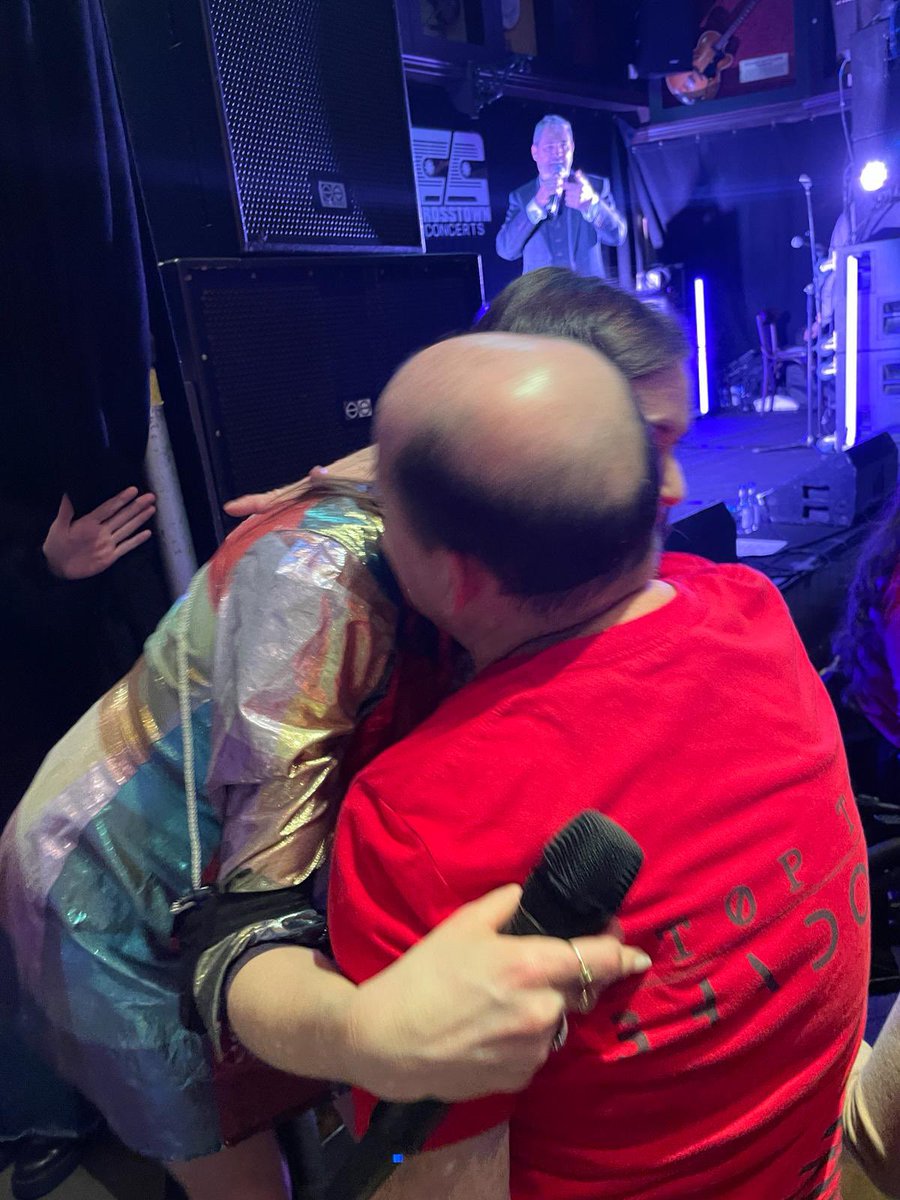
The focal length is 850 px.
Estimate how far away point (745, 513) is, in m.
3.432
